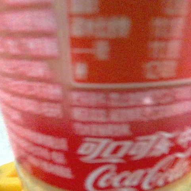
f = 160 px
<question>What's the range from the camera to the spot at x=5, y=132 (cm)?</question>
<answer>The camera is 14.5 cm from the spot at x=5, y=132.</answer>
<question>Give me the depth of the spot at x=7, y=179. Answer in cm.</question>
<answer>Maybe 6.0 cm.</answer>
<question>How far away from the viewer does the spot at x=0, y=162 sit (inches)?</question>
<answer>Roughly 5.7 in from the viewpoint.</answer>
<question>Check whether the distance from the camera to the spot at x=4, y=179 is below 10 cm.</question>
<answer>Yes.</answer>
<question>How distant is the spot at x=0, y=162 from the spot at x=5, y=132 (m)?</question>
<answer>roughly 0.027 m</answer>
